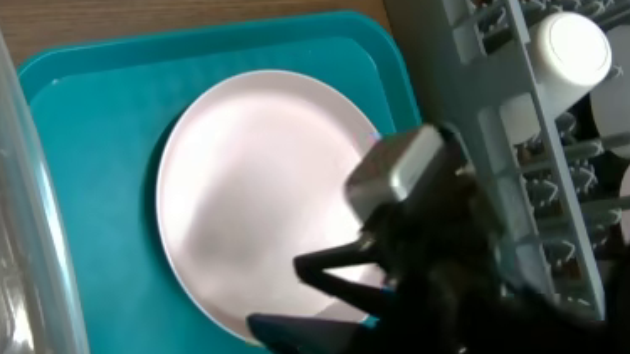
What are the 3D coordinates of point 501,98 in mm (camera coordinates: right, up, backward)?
(131, 55, -412)

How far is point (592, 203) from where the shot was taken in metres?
0.497

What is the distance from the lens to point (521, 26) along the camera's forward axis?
0.392 metres

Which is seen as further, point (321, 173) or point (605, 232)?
point (605, 232)

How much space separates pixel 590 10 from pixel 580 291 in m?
0.260

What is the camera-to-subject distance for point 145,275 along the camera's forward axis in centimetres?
32.3

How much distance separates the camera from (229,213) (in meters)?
0.356

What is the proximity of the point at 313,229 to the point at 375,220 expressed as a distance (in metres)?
0.187

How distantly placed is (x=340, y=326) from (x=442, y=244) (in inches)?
2.40

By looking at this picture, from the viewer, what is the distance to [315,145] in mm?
396

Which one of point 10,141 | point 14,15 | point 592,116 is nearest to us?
point 10,141

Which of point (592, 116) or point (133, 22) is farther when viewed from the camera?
point (592, 116)

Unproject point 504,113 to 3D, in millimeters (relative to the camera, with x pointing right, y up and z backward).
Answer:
(136, 45, -420)

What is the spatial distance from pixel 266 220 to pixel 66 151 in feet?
0.444

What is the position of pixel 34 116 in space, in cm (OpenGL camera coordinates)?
(-16.5, 3.6, -30.8)

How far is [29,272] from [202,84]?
166 mm

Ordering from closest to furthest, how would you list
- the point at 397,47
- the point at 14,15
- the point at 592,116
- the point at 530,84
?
the point at 14,15, the point at 530,84, the point at 397,47, the point at 592,116

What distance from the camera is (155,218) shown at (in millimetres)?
334

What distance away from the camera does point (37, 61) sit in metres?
0.302

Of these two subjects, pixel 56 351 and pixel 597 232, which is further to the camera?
pixel 597 232

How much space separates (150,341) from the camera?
316 mm

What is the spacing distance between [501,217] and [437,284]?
23.7 cm

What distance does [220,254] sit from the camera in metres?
0.348
